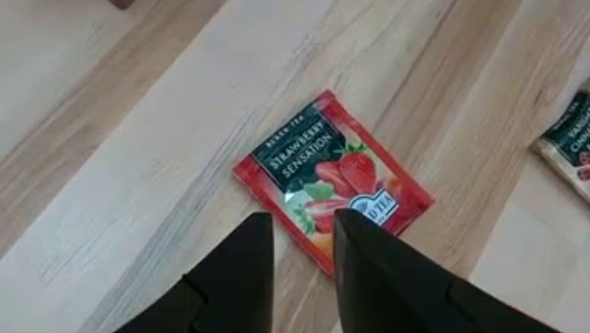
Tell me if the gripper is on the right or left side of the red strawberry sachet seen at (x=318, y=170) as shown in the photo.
left
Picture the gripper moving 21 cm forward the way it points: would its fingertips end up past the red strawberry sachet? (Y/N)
Y.
